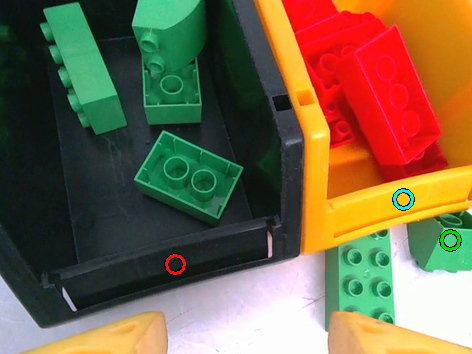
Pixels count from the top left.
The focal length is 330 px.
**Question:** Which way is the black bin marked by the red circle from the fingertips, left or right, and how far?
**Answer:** From here, 1.2 in to the left.

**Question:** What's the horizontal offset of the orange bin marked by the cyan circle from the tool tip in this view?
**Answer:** Close to 3.2 in to the right.

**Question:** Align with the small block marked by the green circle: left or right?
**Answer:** That's right.

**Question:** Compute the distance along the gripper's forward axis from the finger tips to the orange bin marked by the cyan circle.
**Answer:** Something like 3.4 in.

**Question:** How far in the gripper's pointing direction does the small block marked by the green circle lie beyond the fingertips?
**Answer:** About 3.5 in along the axis.

